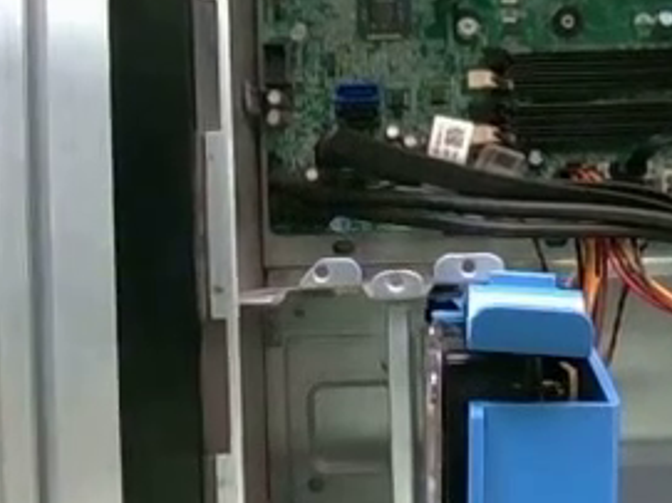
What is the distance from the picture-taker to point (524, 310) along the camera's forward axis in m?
0.13

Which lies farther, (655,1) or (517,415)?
(655,1)

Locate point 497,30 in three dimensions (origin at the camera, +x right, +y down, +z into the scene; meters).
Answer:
(0.063, -0.086, 0.376)

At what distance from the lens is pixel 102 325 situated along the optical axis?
41.1 centimetres

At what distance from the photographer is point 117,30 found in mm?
233

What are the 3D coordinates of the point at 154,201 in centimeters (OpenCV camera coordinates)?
(-4.1, -1.1, 23.2)

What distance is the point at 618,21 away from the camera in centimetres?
37.0

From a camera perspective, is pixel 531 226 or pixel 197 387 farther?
pixel 531 226

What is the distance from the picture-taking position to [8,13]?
1.375ft

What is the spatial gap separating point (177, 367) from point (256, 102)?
17.0 cm

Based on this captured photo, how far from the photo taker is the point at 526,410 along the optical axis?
0.12 metres

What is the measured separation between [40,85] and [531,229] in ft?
0.73

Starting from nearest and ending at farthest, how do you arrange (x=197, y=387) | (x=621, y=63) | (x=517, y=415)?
(x=517, y=415)
(x=197, y=387)
(x=621, y=63)

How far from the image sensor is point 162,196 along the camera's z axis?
23.2 cm

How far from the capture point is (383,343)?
0.39m

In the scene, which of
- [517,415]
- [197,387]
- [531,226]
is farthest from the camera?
[531,226]

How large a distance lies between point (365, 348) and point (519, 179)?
117 mm

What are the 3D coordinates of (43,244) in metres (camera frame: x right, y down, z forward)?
(-0.118, -0.003, 0.415)

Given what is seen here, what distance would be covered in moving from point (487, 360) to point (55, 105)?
0.32m

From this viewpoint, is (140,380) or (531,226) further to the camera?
(531,226)

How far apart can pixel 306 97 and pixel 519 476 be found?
27.7 centimetres

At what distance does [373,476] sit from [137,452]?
7.06 inches

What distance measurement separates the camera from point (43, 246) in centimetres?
41.5
